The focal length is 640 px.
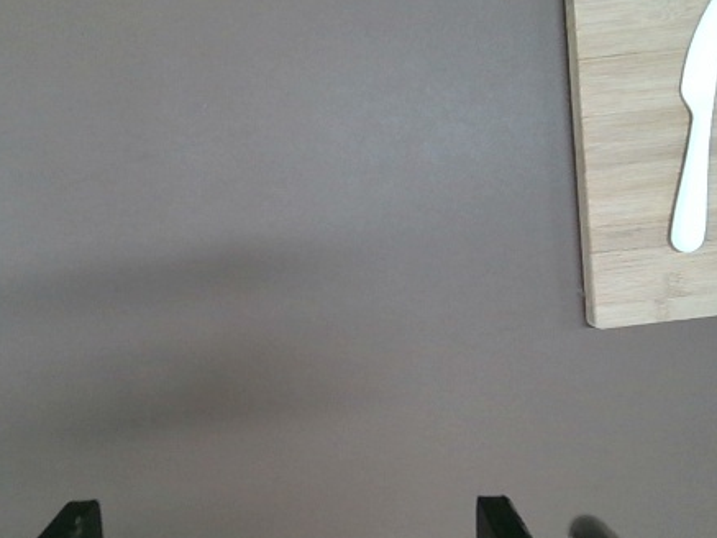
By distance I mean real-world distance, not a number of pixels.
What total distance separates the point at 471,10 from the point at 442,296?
0.196m

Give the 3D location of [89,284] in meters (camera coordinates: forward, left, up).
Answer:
(0.442, 0.192, -0.011)

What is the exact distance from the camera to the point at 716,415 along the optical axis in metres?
0.479

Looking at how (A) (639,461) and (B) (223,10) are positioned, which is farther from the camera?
(A) (639,461)

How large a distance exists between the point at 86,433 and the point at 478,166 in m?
0.343

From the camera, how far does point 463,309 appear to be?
0.458 metres

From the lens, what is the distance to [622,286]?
44.9cm

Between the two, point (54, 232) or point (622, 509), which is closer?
point (54, 232)

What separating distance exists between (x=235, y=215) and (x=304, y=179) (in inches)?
2.14

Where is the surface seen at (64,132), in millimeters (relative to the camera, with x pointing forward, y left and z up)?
(428, 202, 94)

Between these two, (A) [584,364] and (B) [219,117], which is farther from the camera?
(A) [584,364]

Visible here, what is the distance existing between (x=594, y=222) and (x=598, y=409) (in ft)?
0.459

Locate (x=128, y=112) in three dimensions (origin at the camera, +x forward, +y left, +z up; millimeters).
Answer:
(428, 158, 107)

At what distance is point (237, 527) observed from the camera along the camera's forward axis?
1.545 ft

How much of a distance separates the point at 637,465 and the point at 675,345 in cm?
9.4

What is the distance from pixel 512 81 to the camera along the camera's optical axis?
17.28 inches

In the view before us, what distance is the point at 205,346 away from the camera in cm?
45.2

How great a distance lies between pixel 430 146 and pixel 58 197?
26.1cm

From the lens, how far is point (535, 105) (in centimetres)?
44.2

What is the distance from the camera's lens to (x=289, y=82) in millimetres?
431

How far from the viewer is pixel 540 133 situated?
445mm
